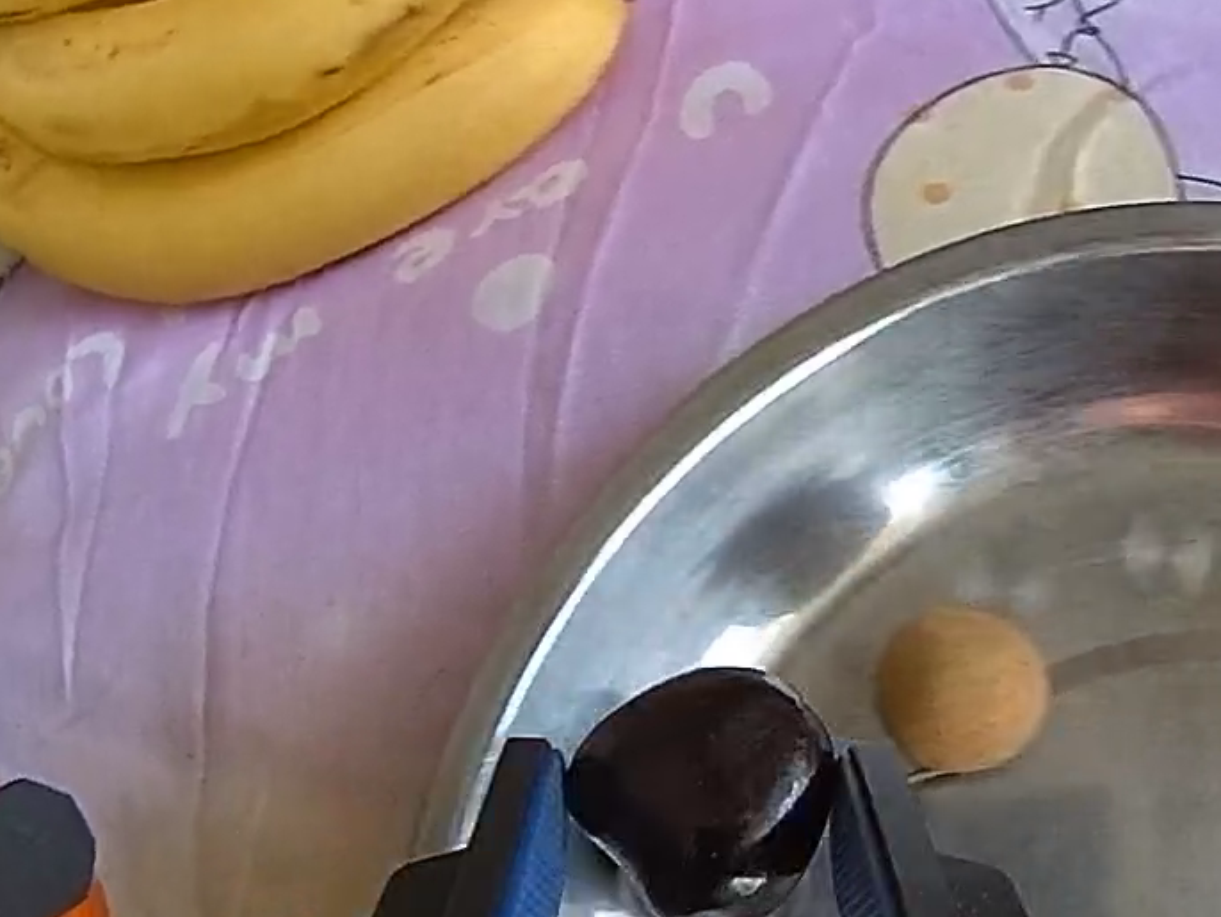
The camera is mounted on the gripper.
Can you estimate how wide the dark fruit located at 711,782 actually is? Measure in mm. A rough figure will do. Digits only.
28
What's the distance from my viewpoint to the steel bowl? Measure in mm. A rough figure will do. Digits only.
175
